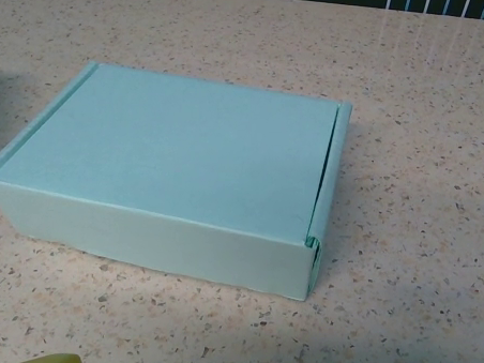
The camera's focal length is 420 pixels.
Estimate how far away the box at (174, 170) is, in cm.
19.6
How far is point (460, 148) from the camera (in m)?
0.28
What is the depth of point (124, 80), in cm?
23.2
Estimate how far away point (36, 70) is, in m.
0.31
